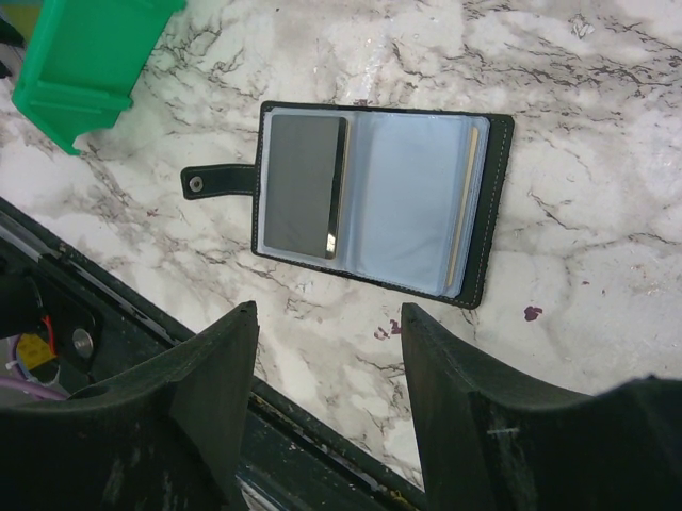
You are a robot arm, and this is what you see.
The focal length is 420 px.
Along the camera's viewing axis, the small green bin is 27.5 cm out.
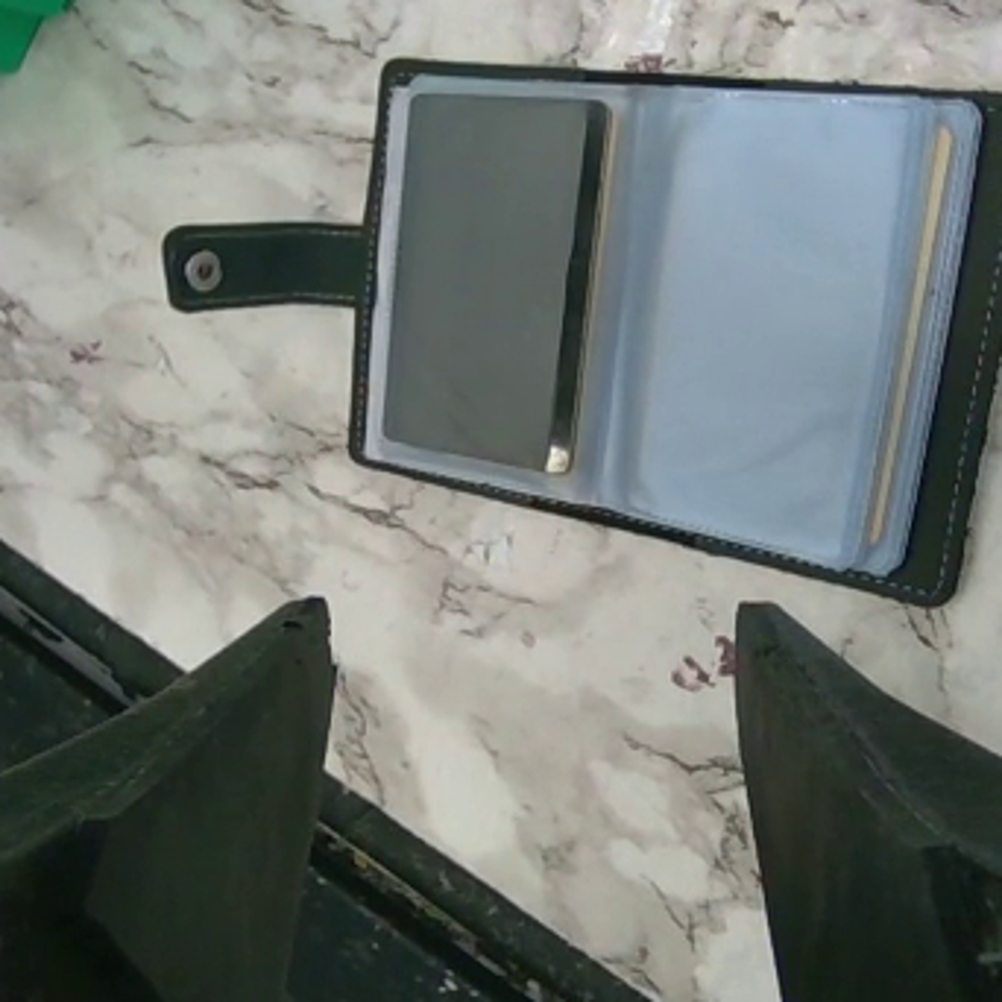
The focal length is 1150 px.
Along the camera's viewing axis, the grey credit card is 26.9 cm out.
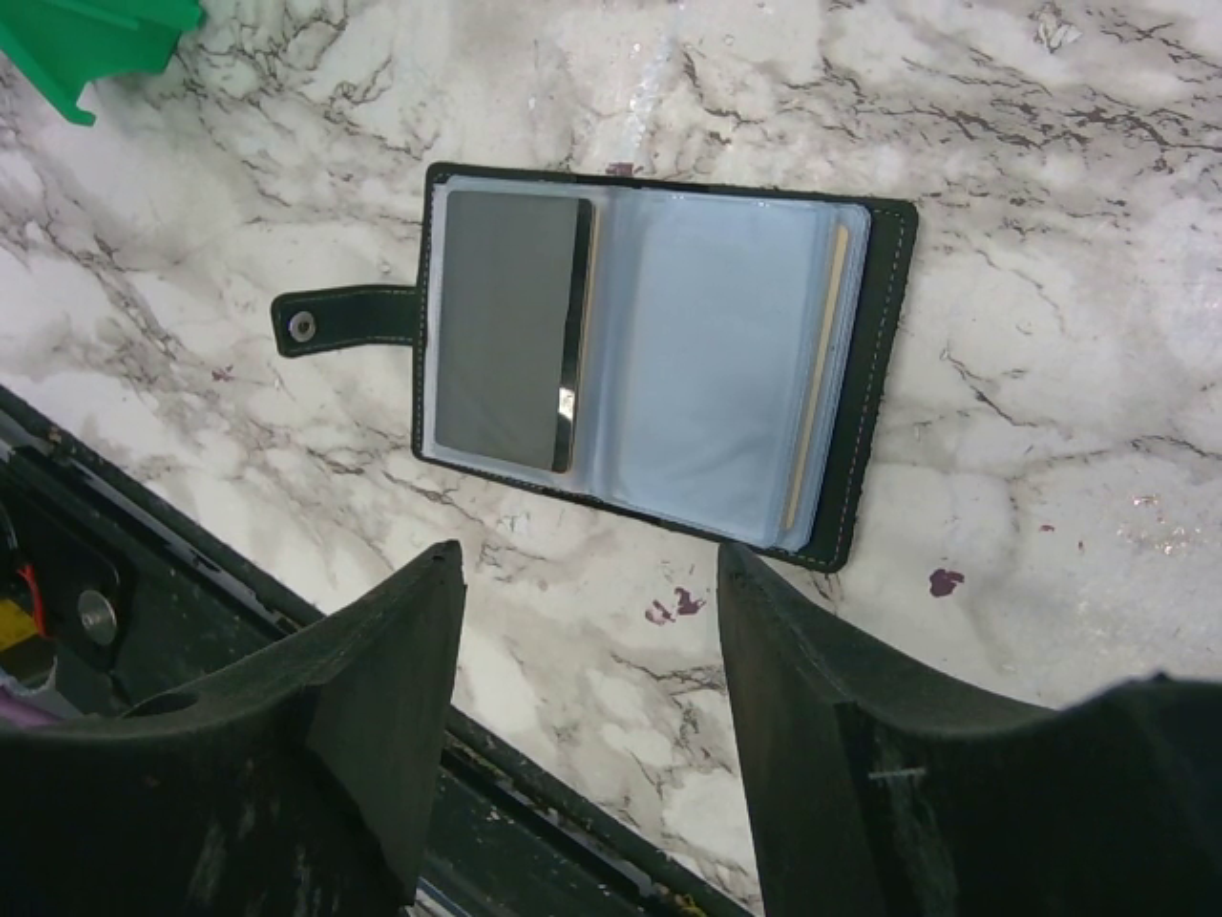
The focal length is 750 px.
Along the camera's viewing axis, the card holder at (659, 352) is 22.1 cm out.
